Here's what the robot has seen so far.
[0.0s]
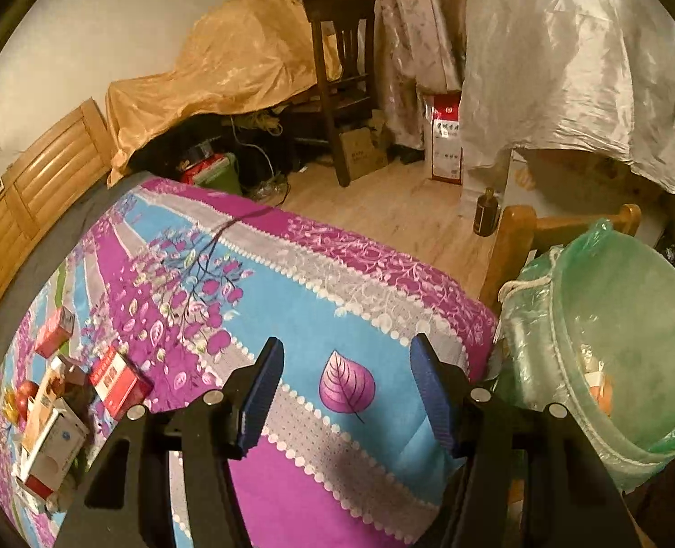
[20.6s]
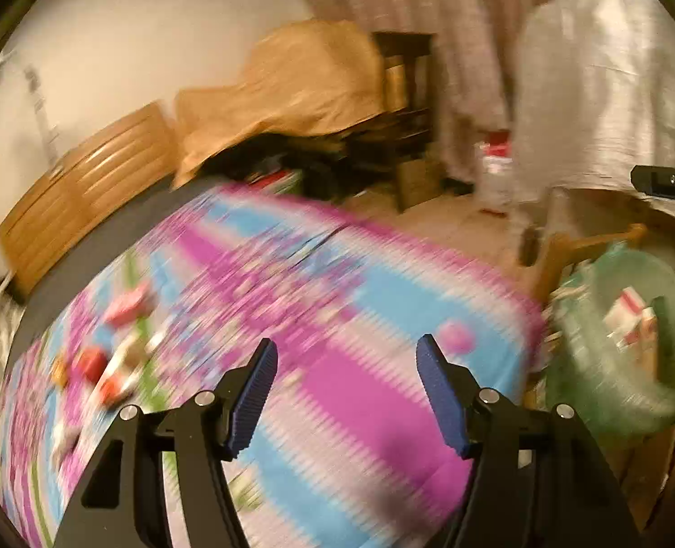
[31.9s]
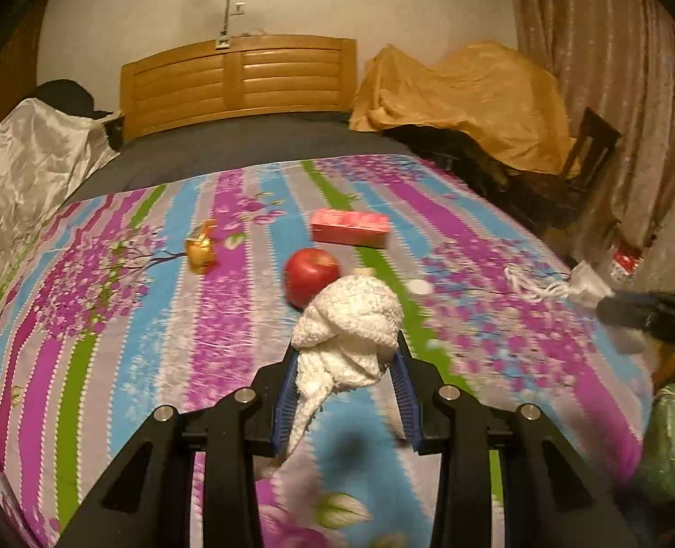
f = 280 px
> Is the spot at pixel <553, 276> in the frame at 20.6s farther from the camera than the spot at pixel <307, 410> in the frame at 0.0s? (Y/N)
Y.
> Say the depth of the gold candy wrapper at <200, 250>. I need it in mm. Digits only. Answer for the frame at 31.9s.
406
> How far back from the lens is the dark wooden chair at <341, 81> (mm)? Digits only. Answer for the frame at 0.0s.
1063
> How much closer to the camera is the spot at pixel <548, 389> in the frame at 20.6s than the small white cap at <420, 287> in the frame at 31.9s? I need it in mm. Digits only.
154
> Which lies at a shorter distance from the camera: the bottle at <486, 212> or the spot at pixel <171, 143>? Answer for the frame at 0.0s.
bottle at <486, 212>
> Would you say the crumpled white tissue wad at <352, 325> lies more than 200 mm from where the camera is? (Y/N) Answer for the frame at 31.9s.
N.
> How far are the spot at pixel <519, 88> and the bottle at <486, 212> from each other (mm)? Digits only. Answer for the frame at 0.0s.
507
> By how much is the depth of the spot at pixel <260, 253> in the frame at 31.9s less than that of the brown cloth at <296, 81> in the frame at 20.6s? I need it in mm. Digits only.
828
